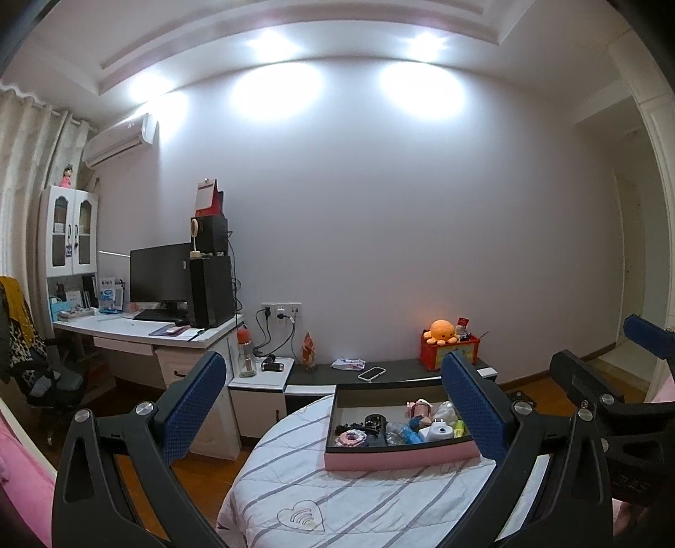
what depth is pixel (x=189, y=385) at Answer: Roughly 0.08 meters.
Depth-wise, pixel (x=509, y=333) or pixel (x=506, y=415): which comes first? Answer: That would be pixel (x=506, y=415).
Tell me how far into the scene pixel (x=224, y=439) sits, measured from the camera. Answer: It's roughly 1.06 meters from the lens.
the camera and pixel (x=252, y=326) less than 0.76 meters apart? Answer yes or no. Answer: no
